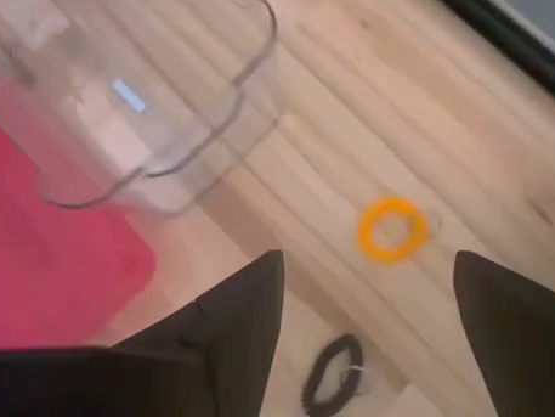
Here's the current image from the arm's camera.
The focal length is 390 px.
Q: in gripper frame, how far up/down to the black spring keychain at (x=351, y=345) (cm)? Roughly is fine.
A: Down 15 centimeters
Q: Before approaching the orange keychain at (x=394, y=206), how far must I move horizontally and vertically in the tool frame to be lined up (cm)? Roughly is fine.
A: Right 4 centimeters; down 6 centimeters
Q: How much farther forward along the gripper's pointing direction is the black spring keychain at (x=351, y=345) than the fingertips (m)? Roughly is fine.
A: 0.14 meters
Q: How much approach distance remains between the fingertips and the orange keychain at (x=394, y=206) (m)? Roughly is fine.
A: 0.20 meters
